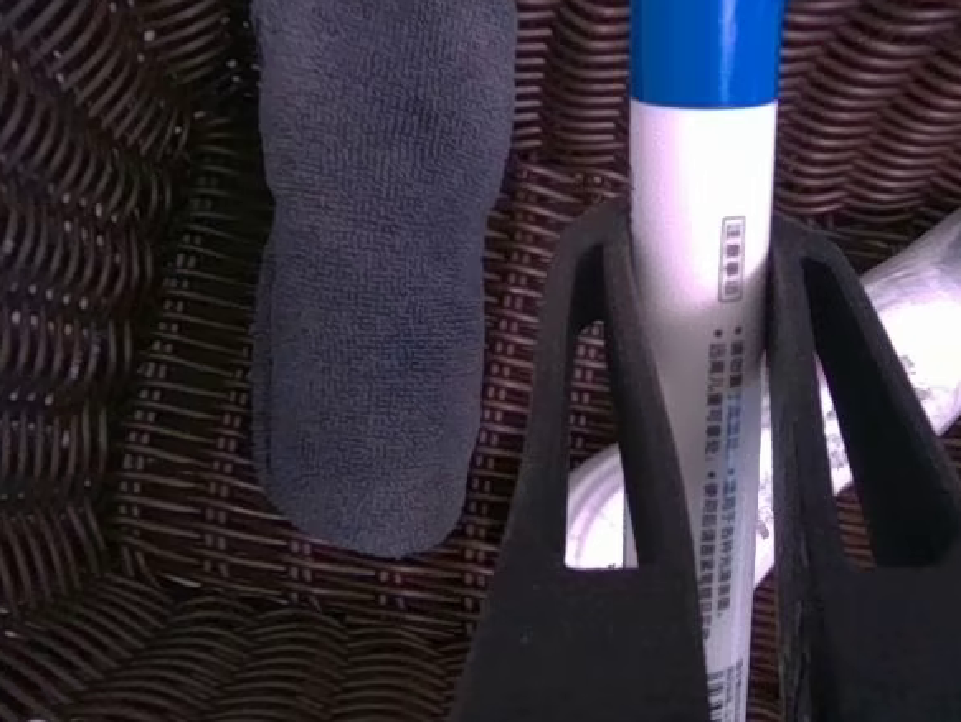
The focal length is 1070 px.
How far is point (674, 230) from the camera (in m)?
0.12
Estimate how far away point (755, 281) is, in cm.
11.7
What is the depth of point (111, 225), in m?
0.25
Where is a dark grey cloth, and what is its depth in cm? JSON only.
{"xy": [382, 23], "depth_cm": 21.7}
